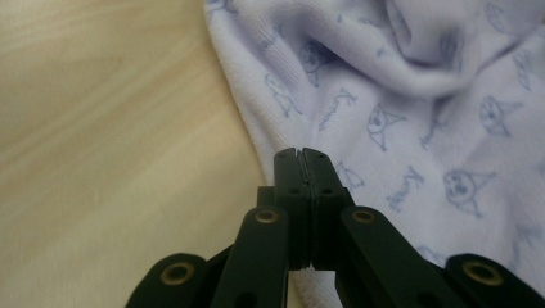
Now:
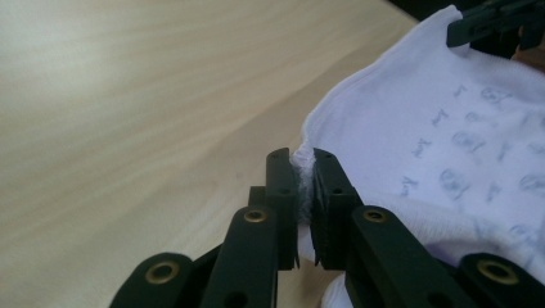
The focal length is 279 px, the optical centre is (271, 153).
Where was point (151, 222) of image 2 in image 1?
[35, 100]
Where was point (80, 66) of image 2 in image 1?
out of view
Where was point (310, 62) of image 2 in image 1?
out of view
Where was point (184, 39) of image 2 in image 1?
out of view
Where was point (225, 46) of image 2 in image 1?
out of view
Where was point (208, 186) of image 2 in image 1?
[110, 66]
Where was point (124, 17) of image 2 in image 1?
out of view
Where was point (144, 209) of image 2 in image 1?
[27, 87]
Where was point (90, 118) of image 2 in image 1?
out of view
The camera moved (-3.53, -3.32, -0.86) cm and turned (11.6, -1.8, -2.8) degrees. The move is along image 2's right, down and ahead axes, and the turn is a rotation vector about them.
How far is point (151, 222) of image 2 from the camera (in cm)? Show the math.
Same point in image 1: (35, 100)
Lens distortion: small
Corrected for the turn = (35, 100) rotated by (-11.6, 1.8, 2.8) degrees = (56, 147)
Disparity in x = 56 - 151 = -95 px
Pixels from centre = 56 - 271 = -215 px
Depth = (focal length × move right - pixels from centre × move ahead) / disparity = (279 × (-3.53) - (-215) × (-0.86)) / (-95) = (-984.87 - 184.9) / (-95) = -1169.77 / (-95) = 12.3 cm
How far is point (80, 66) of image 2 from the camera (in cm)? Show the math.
Same point in image 1: out of view, so can't triangulate
Depth by eye ≈ 16.1 cm
